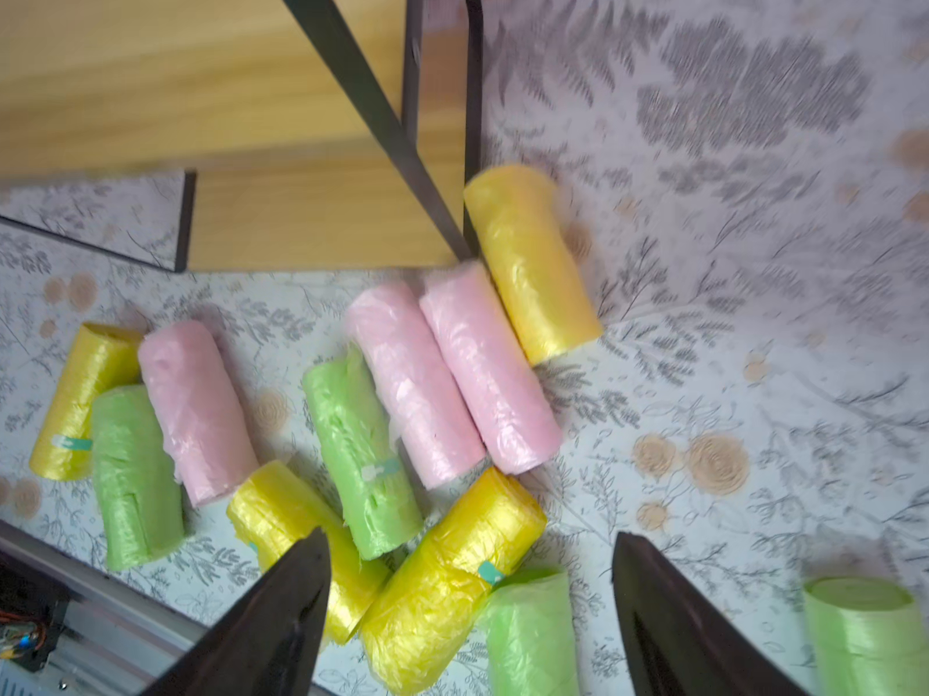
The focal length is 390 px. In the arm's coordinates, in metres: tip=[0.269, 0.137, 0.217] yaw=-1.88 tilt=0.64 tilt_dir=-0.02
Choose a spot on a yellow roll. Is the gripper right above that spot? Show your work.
Yellow roll: at (448, 578)
Going straight down, the gripper lands at: (522, 461)
Gap right in the image ≈ -0.048 m
Gap up in the image ≈ -0.070 m
Image right, in the arm's axes = (cos(yaw), sin(yaw)) = (cos(-1.88), sin(-1.88)) = (-0.304, -0.953)
Image up, in the arm's axes = (-sin(yaw), cos(yaw)) = (0.953, -0.304)
Move = gap right * image right + gap up * image up = -0.048 * (-0.304, -0.953) + (-0.070) * (0.953, -0.304) = (-0.052, 0.067) m
Target = tip + move = (0.269, 0.137) + (-0.052, 0.067) = (0.217, 0.204) m
Distance to move = sqrt((-0.052)^2 + 0.067^2) = 0.085 m
Lined up (within 0.02 m)? 0.085 >= 0.02, so no
